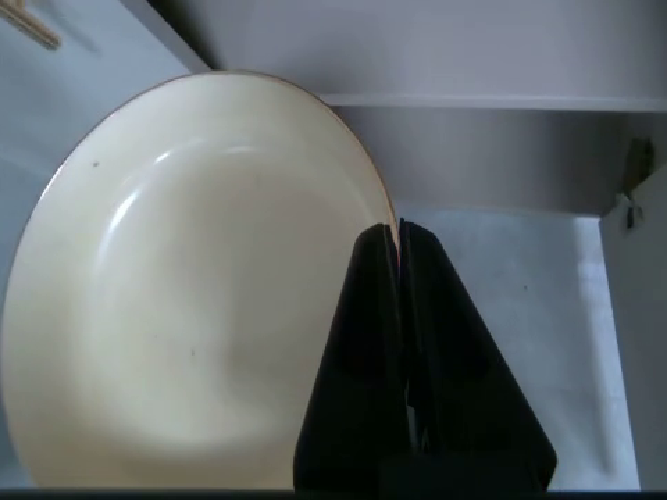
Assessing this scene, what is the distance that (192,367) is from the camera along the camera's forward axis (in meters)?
0.165

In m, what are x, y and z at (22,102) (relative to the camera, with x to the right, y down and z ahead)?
(-0.280, -0.134, 0.427)

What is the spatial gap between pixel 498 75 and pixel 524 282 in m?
0.426

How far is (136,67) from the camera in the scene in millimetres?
352

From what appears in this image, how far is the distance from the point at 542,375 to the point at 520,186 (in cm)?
30.3

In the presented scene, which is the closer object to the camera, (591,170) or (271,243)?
(271,243)

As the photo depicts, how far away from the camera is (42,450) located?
0.475 ft

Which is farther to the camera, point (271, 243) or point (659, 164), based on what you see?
point (659, 164)

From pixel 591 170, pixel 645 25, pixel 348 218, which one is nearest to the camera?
pixel 348 218

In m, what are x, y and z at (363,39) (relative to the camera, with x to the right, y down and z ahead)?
(0.027, -0.185, 0.397)

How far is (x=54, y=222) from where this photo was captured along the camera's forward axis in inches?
6.58

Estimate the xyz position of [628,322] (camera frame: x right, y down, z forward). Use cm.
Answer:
(31.2, 7.7, 46.0)

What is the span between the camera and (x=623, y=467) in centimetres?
63.7

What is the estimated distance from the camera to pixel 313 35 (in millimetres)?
411

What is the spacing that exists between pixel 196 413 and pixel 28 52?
32.7 centimetres

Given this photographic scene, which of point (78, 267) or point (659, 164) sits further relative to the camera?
point (659, 164)

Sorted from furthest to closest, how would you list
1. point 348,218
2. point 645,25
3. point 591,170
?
point 591,170
point 645,25
point 348,218

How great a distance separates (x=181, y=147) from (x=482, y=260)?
0.626 meters

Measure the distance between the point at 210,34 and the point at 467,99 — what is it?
0.254 meters

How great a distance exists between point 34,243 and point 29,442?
0.065m

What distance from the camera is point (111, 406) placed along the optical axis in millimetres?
160

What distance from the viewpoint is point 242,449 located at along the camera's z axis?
15.3cm

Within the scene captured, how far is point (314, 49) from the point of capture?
409 mm
